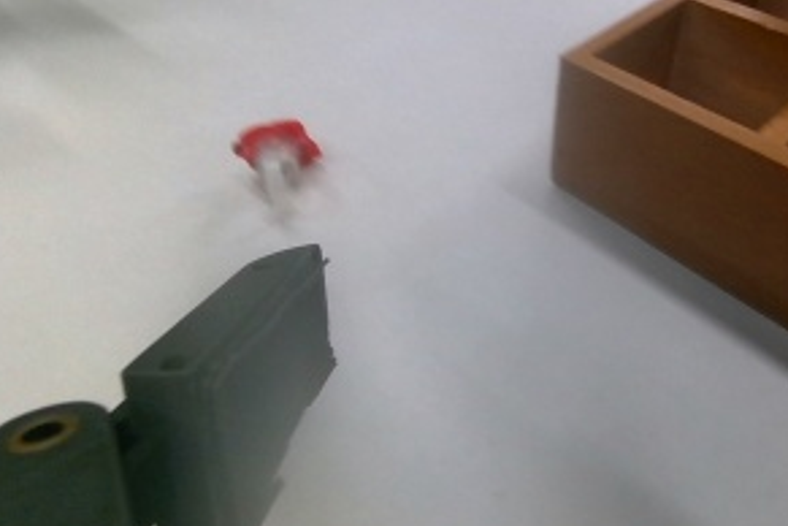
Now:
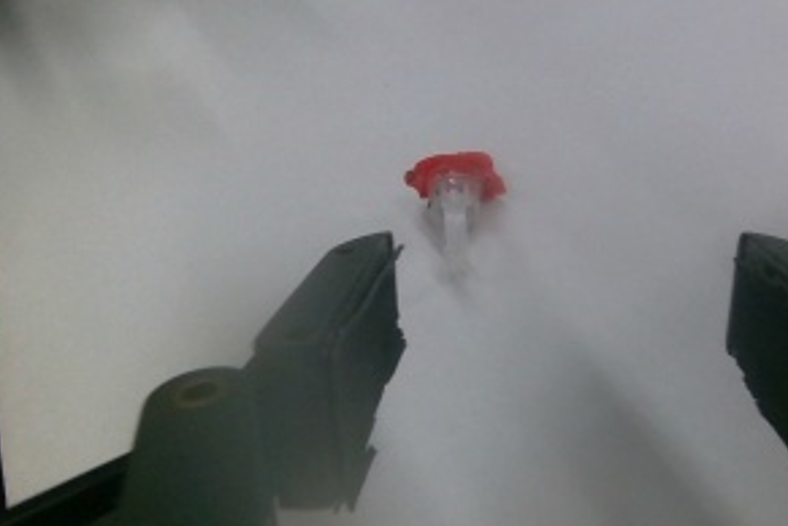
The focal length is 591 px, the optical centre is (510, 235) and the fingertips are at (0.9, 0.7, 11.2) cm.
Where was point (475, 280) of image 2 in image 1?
[300, 219]
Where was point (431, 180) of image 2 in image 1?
[256, 149]
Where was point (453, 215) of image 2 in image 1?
[269, 164]
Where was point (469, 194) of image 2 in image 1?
[288, 155]
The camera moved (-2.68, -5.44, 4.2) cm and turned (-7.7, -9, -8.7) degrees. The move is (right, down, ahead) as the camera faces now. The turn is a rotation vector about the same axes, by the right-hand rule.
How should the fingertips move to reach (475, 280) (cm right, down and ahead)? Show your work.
Match in image 1: (300, 219)
Lens distortion: small
Without the rotation = (300, 219) rotated by (7.7, 9, 8.7) degrees = (408, 117)
Shift in y = 117 − 280 = -163 px
Pixels from centre = 117 − 235 = -118 px
Depth = (focal length × move down − pixels from centre × move ahead) ÷ shift = (591 × (-5.44) − (-118) × 4.2) ÷ (-163) = (-3215.04 − (-495.6)) ÷ (-163) = -2719.44 ÷ (-163) = 16.7 cm
Right of the camera = (x − centre x) × depth ÷ focal length = (475 − 510) × 16.7 ÷ 591 = -1.0 cm
Down from the camera = (y − centre y) × depth ÷ focal length = (280 − 235) × 16.7 ÷ 591 = 1.3 cm
Offset = (right, down, depth) − fingertips = (-1.0, 1.3, 16.7) − (0.9, 0.7, 11.2) = (-1.9, 0.6, 5.5) cm
Between the fingers? no
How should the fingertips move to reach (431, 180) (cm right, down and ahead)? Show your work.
Match in image 1: (256, 149)
Lens distortion: small
Without the rotation = (256, 149) rotated by (7.7, 9, 8.7) degrees = (375, 42)
Shift in y = 42 − 180 = -138 px
Pixels from centre = 42 − 235 = -193 px
Depth = (focal length × move down − pixels from centre × move ahead) ÷ shift = (591 × (-5.44) − (-193) × 4.2) ÷ (-138) = (-3215.04 − (-810.6)) ÷ (-138) = -2404.44 ÷ (-138) = 17.4 cm
Right of the camera = (x − centre x) × depth ÷ focal length = (431 − 510) × 17.4 ÷ 591 = -2.3 cm
Down from the camera = (y − centre y) × depth ÷ focal length = (180 − 235) × 17.4 ÷ 591 = -1.6 cm
Offset = (right, down, depth) − fingertips = (-2.3, -1.6, 17.4) − (0.9, 0.7, 11.2) = (-3.2, -2.3, 6.2) cm
Between the fingers? no
